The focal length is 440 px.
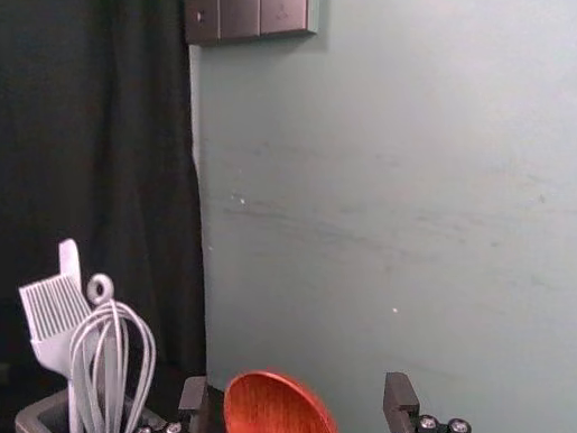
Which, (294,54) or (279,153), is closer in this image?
(294,54)

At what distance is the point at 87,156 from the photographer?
78.5 centimetres

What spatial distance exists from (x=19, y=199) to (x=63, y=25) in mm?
299

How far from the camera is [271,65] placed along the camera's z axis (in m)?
0.77

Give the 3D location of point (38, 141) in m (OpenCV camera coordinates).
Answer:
(-0.424, -0.127, 0.727)

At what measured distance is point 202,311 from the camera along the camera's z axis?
951 millimetres

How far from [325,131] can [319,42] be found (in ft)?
0.47

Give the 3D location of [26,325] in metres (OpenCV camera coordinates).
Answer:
(-0.434, 0.181, 0.700)

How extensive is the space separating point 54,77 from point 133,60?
0.14 meters

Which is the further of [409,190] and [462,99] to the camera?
[409,190]

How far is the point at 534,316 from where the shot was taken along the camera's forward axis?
61.9cm

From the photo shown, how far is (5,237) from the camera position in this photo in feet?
2.39

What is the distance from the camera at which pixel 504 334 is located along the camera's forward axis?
0.64m

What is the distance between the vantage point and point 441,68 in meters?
0.63

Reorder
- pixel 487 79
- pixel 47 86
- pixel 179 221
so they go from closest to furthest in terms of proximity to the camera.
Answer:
pixel 487 79, pixel 47 86, pixel 179 221

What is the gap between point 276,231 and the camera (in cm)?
83.3

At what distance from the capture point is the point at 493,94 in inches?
23.59

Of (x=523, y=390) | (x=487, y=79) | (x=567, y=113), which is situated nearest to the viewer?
(x=567, y=113)

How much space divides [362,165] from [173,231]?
0.41m

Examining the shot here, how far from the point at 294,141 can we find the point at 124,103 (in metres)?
0.32

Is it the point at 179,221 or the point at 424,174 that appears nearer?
the point at 424,174

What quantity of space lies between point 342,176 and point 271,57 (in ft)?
0.80

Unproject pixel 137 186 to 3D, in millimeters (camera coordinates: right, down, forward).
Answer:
(-297, -58, 851)
